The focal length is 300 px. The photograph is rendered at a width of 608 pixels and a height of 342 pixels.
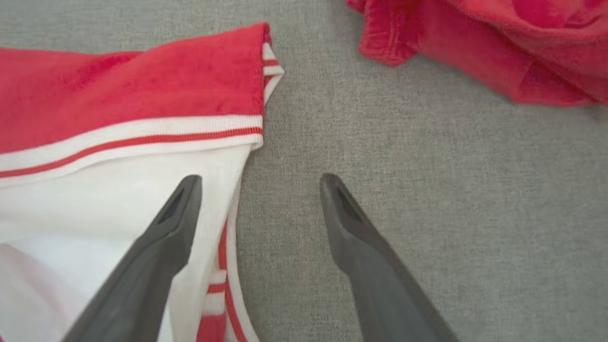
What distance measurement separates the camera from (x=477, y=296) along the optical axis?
0.457 feet

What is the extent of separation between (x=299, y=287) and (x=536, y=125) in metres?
0.140

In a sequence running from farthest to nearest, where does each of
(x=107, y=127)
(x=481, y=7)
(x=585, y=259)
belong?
1. (x=585, y=259)
2. (x=107, y=127)
3. (x=481, y=7)

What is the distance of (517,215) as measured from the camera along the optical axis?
14.7 centimetres

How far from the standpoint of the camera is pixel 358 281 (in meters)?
0.075

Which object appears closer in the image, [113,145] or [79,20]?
[113,145]

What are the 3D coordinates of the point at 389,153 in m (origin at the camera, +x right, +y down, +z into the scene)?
(0.041, -0.009, 0.149)

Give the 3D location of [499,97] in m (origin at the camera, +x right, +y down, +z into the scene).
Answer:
(0.099, -0.037, 0.159)

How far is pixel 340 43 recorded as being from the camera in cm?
16.1

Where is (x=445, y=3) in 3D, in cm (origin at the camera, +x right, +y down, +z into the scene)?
(6.1, -7.2, 12.8)

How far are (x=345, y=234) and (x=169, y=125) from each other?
90 mm

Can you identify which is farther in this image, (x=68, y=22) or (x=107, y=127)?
(x=68, y=22)

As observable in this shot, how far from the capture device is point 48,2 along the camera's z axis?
0.164 meters

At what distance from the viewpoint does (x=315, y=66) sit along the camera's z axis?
0.157 metres

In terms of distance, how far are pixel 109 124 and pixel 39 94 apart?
0.135ft

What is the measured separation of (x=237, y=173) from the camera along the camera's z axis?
0.128m

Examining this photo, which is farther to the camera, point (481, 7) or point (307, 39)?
point (307, 39)

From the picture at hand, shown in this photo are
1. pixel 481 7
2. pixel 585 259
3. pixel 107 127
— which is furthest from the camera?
pixel 585 259

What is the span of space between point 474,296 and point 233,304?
10.3 cm

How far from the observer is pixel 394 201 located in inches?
5.67

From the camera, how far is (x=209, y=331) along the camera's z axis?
118 mm

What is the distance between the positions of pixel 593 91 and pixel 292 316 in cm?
16.9

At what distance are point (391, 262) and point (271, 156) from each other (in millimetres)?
86
